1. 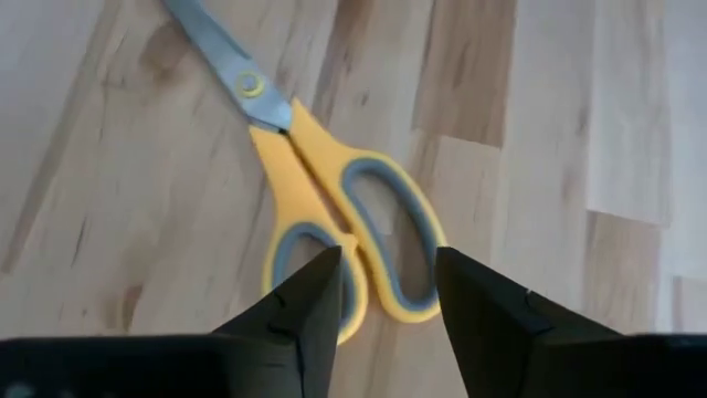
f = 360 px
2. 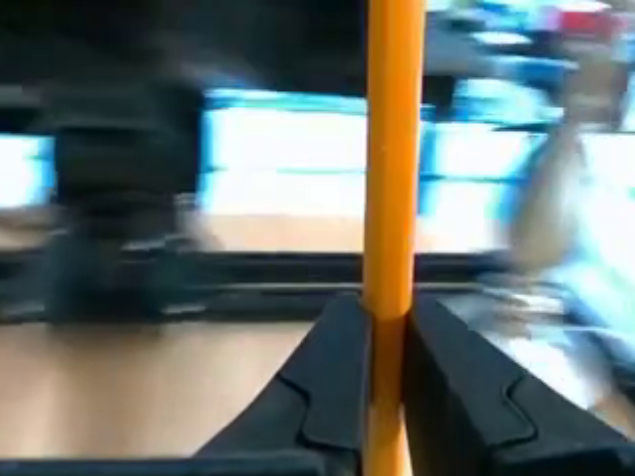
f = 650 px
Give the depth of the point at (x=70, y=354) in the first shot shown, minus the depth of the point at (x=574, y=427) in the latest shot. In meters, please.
-0.029 meters
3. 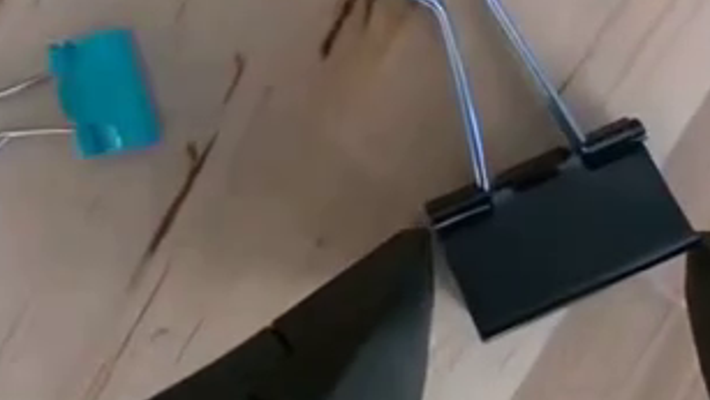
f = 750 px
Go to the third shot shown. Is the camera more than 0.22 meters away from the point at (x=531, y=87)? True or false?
false
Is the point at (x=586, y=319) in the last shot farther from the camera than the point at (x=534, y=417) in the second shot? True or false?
true
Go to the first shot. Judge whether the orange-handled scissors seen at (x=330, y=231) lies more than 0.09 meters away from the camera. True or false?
true
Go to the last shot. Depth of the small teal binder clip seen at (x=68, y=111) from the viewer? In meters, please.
roughly 0.107 meters
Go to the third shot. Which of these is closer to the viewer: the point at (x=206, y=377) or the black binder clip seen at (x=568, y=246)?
the point at (x=206, y=377)
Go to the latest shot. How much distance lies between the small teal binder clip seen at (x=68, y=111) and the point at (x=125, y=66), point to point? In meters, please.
roughly 0.010 meters
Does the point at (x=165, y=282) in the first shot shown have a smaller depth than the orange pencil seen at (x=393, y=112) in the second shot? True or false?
false
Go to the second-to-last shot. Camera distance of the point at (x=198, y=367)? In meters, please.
roughly 0.442 meters
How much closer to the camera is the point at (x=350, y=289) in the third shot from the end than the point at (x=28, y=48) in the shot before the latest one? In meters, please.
0.021 meters
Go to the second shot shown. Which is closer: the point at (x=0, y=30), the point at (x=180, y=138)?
the point at (x=0, y=30)
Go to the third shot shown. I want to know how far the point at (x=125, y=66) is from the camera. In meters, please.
roughly 0.106 meters
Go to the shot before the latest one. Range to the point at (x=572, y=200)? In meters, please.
roughly 0.384 meters
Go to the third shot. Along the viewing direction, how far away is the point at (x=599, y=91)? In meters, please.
roughly 0.108 meters
